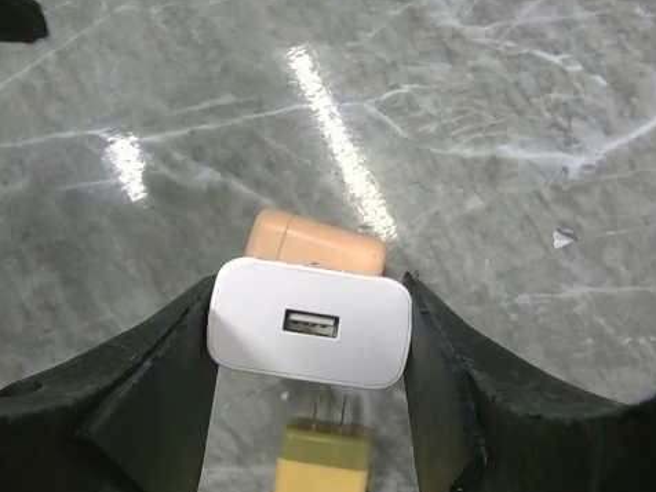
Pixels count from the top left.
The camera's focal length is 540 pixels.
Input: Tell me the distance between the camera and the spot at x=17, y=429. (Unit: millimetres)
Output: ~55 mm
Input: Say the depth of the spot at x=117, y=10. (Unit: millimetres)
Output: ~302 mm
Input: Next, the distance between the spot at x=458, y=234 and the spot at x=254, y=296. (Unit: millimetres)
Output: ~174 mm
Input: How far does the spot at x=250, y=18 lie from the point of view of this shot (millimetres)?
Output: ~295 mm
Input: What distance is the spot at x=254, y=296 from the camera at (millimetres)?
Output: ~124 mm
